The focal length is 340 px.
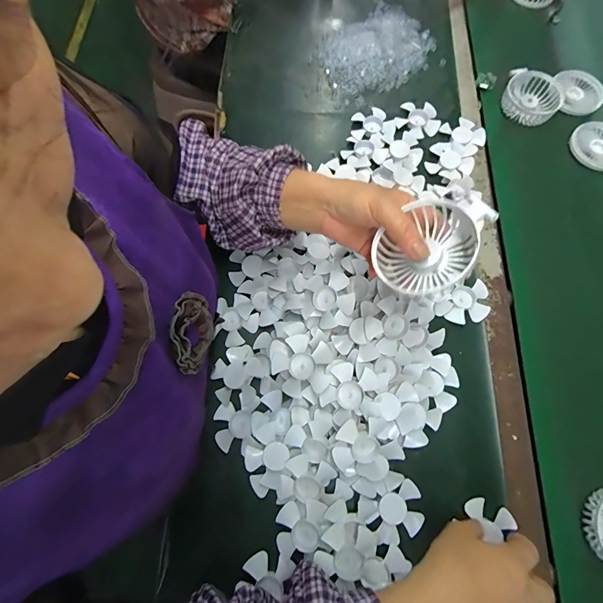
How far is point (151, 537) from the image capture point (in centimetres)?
37.8

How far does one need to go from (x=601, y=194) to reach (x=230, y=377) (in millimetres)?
635

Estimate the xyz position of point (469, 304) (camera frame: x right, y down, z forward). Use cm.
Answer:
(22.8, 0.4, 46.0)

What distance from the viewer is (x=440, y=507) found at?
1.285ft

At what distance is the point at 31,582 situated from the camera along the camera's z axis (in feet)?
0.595

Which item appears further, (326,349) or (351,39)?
(351,39)

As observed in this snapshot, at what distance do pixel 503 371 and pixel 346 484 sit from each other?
0.814ft

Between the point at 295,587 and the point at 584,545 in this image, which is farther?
the point at 584,545

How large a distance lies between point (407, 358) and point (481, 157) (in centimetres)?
36.5

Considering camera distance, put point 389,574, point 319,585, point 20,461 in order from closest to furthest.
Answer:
point 20,461, point 319,585, point 389,574

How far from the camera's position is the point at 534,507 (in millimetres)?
399

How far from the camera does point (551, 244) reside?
547 mm

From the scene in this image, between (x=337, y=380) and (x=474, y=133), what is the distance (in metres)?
0.458

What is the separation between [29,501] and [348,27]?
0.785 m

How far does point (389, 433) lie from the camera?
1.277ft

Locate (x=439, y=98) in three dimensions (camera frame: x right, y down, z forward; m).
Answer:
(0.235, -0.345, 0.577)

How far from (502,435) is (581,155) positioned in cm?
47.2

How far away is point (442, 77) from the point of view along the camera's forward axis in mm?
595

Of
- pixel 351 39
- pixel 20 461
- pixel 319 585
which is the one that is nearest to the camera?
pixel 20 461

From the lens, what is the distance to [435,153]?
54.1 centimetres

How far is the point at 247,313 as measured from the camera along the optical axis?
452mm

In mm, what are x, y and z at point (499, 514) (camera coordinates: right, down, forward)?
(225, 242, 386)

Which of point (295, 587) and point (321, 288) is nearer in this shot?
point (295, 587)
